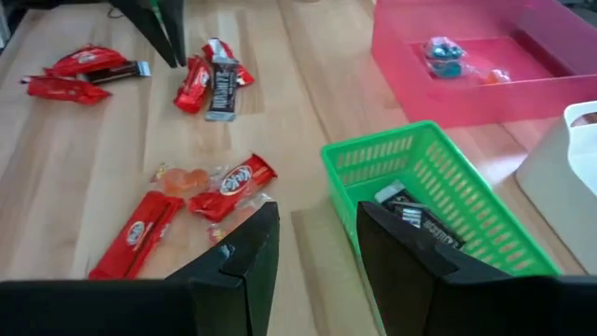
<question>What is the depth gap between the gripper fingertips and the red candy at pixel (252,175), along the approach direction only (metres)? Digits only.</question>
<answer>0.163</answer>
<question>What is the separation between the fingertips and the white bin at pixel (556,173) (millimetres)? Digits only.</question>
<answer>261</answer>
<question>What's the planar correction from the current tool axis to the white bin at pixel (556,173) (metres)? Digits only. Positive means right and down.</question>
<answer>(0.213, 0.041)</answer>
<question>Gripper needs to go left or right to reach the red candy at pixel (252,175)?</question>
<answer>left</answer>
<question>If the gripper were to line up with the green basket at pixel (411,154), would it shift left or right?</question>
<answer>right</answer>
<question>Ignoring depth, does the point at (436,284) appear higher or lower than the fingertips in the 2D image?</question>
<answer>lower</answer>
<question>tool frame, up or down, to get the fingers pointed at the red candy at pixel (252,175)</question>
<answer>down</answer>
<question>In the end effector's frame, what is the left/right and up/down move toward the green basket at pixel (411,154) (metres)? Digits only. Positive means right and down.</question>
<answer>(0.098, 0.035)</answer>
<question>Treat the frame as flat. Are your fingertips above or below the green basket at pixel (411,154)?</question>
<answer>below</answer>
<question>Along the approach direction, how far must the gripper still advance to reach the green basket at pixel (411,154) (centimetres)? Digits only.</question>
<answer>17.9</answer>
